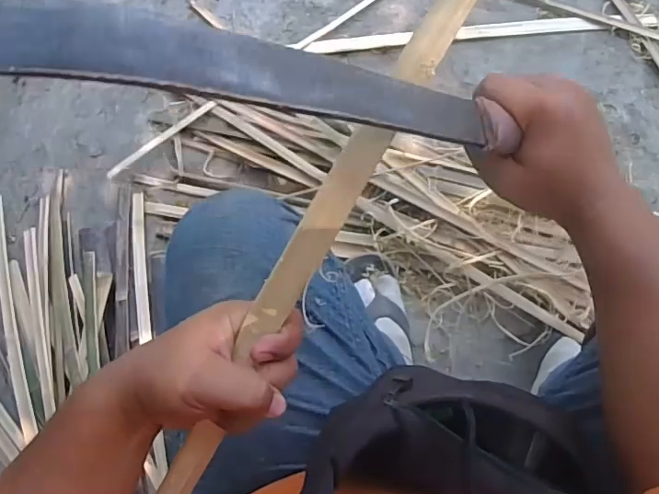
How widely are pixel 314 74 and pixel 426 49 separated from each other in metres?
0.08

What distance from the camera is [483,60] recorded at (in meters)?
0.96

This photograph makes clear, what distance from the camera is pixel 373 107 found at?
272 millimetres

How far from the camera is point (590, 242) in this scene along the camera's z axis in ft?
1.13

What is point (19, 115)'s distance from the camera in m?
1.08

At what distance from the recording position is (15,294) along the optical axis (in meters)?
0.92

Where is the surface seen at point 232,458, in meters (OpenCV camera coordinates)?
(-0.080, 0.172, 0.435)

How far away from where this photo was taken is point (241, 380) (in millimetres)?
312

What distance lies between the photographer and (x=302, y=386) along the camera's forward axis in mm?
470

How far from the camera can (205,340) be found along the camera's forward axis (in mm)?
324

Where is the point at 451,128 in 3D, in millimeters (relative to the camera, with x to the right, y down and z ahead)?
(68, -66, 308)

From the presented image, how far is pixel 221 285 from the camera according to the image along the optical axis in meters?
0.46

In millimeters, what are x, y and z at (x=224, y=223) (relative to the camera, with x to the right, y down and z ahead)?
(-91, -19, 490)
